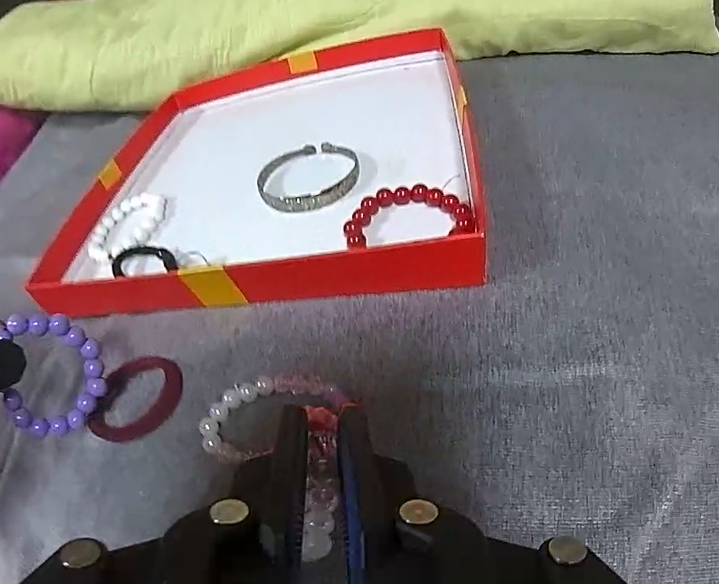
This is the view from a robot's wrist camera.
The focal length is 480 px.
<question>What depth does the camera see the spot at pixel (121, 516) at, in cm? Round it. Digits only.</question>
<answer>17</answer>
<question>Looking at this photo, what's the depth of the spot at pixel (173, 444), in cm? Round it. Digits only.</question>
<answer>19</answer>
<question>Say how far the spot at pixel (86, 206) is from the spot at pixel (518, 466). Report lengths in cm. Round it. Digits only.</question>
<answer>32</answer>
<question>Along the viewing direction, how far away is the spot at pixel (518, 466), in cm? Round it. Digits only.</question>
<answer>15</answer>
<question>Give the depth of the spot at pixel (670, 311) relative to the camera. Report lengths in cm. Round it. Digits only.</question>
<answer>18</answer>
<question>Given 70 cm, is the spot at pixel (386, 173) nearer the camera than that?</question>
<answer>Yes.</answer>
